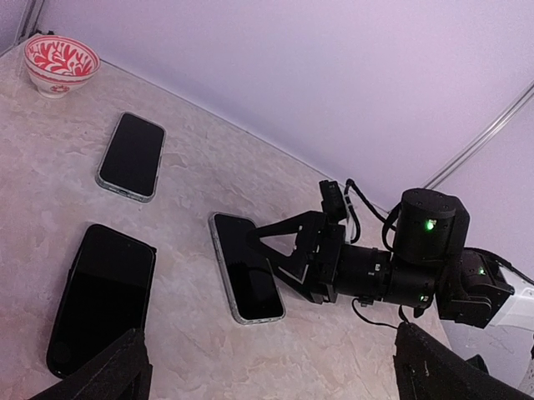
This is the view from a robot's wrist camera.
Measured left/right from the fingertips, the phone case at pixel (103, 183) sits 18.4 cm to the left.
Along the tool axis, the phone case at pixel (103, 183) sits beyond the tool tip by 21.1 cm.
